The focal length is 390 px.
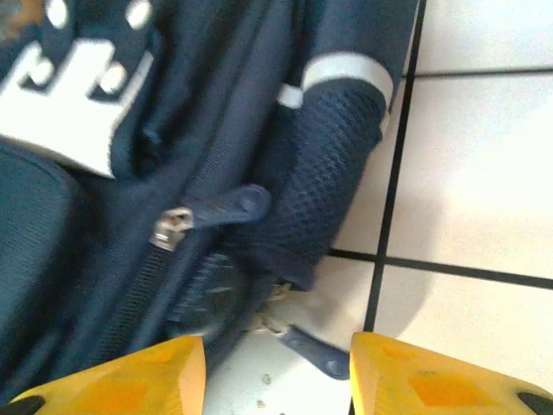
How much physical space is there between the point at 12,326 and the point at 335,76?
14.5 cm

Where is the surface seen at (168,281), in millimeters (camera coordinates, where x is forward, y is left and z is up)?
(138, 38, -26)

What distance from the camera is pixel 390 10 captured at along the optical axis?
0.16m

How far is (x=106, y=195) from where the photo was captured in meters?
0.16

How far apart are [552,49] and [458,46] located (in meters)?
0.04

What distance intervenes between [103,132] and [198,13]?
0.229 ft

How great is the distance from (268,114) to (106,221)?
0.253 feet

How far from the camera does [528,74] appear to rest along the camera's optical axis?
18.2 cm

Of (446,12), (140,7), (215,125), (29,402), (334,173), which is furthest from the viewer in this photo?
(446,12)

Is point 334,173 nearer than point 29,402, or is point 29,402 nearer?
point 29,402

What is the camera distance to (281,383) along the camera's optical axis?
15.9cm

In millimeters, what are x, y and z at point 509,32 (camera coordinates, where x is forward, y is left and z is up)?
(195, -115, 86)

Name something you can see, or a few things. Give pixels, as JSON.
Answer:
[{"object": "mesh side pocket", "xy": [332, 167]}]

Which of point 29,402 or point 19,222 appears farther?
point 19,222

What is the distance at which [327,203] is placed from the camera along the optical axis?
0.14 meters

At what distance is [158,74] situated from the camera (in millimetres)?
167

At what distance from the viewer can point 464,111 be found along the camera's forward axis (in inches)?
7.25

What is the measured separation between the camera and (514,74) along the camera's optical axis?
0.604 ft
